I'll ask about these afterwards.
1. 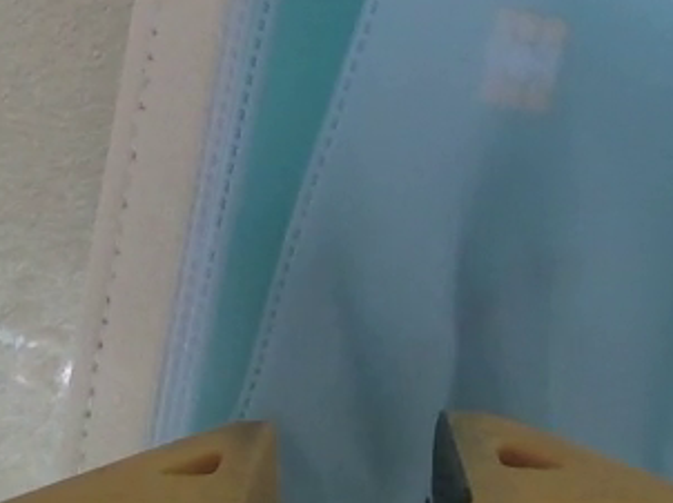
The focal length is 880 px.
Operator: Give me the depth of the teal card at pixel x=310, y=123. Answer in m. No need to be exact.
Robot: 0.11
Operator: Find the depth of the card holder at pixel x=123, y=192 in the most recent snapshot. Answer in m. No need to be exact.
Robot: 0.11
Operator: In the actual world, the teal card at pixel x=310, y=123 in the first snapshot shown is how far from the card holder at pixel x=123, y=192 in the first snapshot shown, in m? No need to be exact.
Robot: 0.03
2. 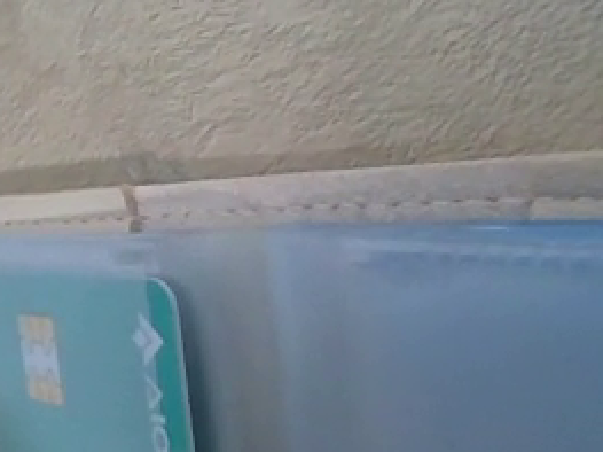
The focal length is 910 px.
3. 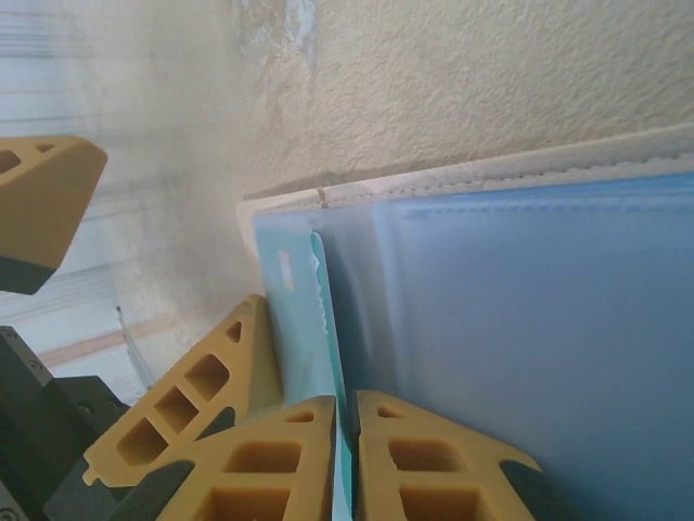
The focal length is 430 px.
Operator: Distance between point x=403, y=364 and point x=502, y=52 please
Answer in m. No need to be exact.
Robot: 0.06
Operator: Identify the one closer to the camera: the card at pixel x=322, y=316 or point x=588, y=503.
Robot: point x=588, y=503
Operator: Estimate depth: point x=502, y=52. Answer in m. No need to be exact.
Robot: 0.06
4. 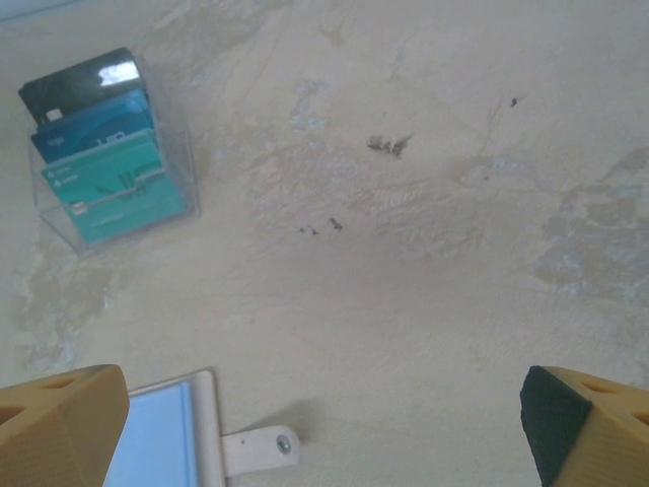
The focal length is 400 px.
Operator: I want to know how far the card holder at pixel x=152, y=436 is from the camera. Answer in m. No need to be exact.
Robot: 0.25
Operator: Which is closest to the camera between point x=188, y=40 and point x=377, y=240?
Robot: point x=377, y=240
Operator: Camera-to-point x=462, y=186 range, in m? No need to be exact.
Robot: 0.28
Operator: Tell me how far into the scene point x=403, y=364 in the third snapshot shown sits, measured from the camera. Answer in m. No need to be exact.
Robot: 0.09
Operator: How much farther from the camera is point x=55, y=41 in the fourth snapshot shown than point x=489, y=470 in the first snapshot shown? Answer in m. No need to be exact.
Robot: 0.36
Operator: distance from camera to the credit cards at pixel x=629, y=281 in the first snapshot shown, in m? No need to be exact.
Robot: 0.10
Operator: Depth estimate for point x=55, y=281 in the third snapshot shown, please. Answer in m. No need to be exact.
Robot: 0.60
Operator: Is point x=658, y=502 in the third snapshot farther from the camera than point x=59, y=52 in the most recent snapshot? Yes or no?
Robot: No.
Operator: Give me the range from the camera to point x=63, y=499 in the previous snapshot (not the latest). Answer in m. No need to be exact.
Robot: 0.11
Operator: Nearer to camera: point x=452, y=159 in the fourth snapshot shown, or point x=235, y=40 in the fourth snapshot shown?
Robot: point x=452, y=159 in the fourth snapshot shown
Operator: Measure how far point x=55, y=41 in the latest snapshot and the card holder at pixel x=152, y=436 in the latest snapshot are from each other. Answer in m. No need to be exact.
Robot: 0.44
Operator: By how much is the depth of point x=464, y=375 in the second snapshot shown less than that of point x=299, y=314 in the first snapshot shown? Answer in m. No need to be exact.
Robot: 0.03
